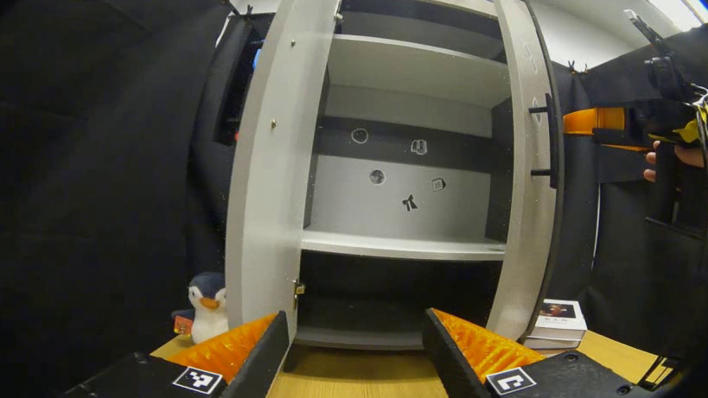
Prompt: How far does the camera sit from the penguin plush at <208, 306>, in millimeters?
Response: Roughly 417 mm from the viewpoint.

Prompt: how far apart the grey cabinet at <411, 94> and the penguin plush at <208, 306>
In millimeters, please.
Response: Approximately 733 mm.

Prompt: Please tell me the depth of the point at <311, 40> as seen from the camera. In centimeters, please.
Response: 28.8 cm, roughly.

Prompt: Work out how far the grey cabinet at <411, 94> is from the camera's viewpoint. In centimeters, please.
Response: I'd estimate 68.1 cm.

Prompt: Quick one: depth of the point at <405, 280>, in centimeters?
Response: Estimated at 66.2 cm.

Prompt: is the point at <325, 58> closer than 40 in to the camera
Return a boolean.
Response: true

